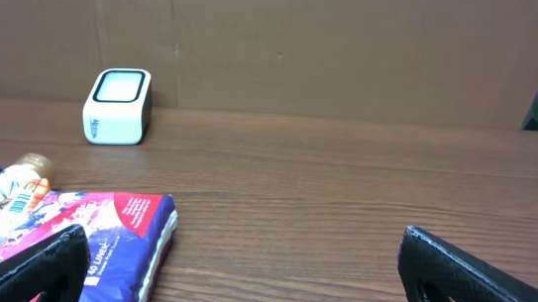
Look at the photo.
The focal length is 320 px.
Prompt: how much further forward from the jaw tips to the packet @ x=127, y=220
I need it in metres.
Response: 0.144 m.

Prompt: Right or left: which way to slide the gripper toward the packet @ x=127, y=220?
Response: Left.

